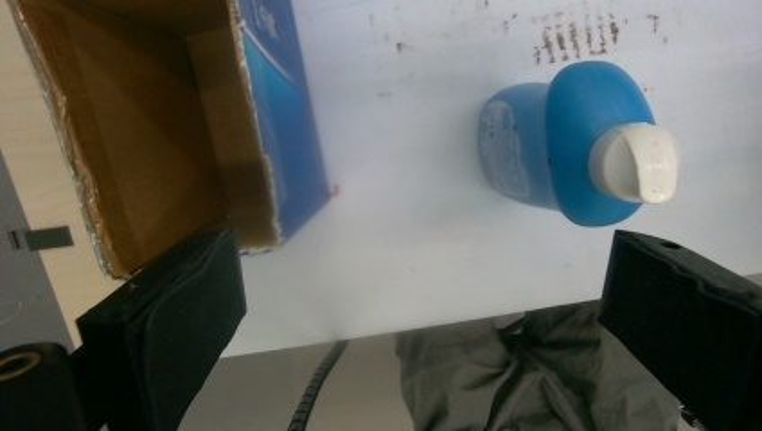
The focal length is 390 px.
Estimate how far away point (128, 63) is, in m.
0.244
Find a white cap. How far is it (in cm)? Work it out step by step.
Position in the image: (633, 160)
Opposite edges: (633, 124), (633, 200)
Size in the image = 200 − 124 = 76 px
Actual size ≈ 3.2 cm
Depth = focal length × actual size / size in the image = 390 × 3.2 / 76 = 16.4 cm
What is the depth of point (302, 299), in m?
0.375
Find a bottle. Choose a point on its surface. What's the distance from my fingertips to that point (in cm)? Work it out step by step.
Where the fingertips would meet: pixel (414, 241), depth ≈ 11.4 cm
Bottle: pixel (581, 157), depth ≈ 18.0 cm
Forward = object depth − fingertip depth = 18.0 − 11.4 = 6.6 cm
Right of the fingertips ≈ 8.3 cm
Down from the fingertips ≈ -3.5 cm
Straight-line distance = √(forward² + right² + down²) = √(6.6² + 8.3² + (-3.5)²) = 11.2 cm
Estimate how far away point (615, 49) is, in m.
0.331
